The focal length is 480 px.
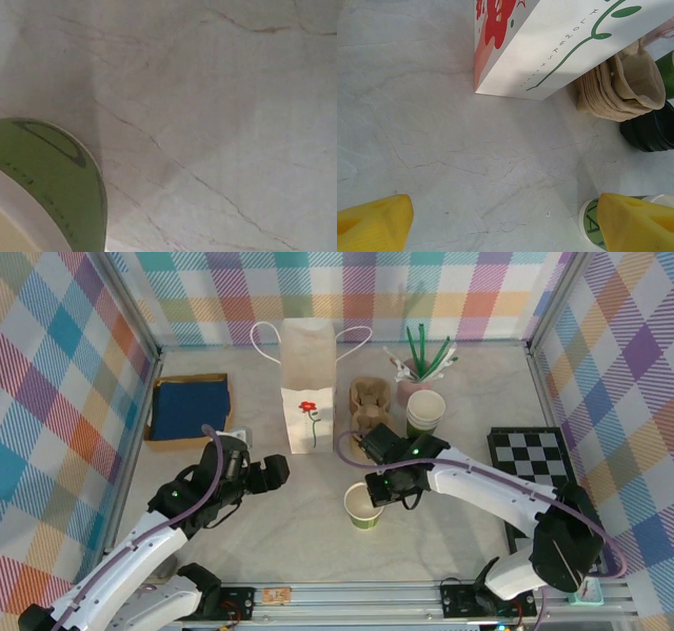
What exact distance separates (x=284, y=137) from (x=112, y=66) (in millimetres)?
68

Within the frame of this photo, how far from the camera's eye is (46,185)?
0.092 metres

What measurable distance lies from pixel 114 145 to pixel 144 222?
0.033 m

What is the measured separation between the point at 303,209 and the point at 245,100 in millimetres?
47

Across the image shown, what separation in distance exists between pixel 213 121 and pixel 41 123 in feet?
0.208

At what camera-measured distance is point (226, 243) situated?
191mm

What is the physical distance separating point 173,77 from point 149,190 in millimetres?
44

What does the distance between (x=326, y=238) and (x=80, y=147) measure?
0.100 meters

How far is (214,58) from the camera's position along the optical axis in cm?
17.9

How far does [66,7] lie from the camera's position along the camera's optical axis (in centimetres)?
17.3

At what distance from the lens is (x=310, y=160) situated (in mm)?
186

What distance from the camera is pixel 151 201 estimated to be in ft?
0.613

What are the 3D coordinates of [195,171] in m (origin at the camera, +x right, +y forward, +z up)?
(0.010, 0.186, -0.018)

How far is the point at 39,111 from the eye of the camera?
17.9 cm

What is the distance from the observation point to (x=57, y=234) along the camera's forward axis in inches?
3.00

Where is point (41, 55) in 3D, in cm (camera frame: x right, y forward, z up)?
(-4.8, 17.6, 2.7)

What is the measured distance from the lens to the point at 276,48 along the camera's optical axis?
0.179m

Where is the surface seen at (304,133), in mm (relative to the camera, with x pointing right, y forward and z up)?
(49, 185, -3)
